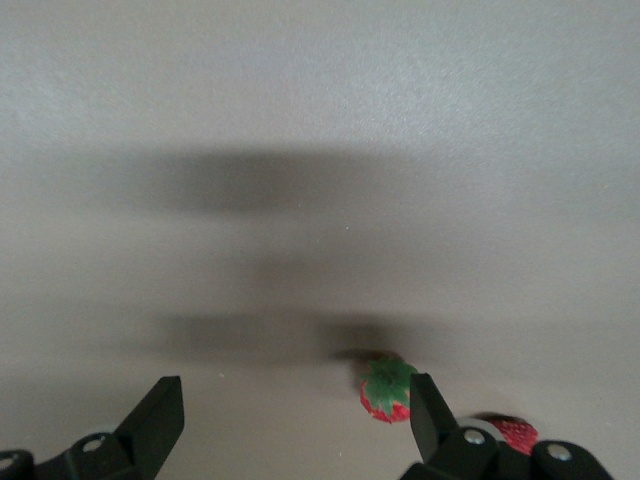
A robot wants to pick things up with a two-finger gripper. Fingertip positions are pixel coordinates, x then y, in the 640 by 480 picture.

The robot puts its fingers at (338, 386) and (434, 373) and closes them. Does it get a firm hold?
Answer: Yes

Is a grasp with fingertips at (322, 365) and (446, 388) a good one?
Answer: Yes

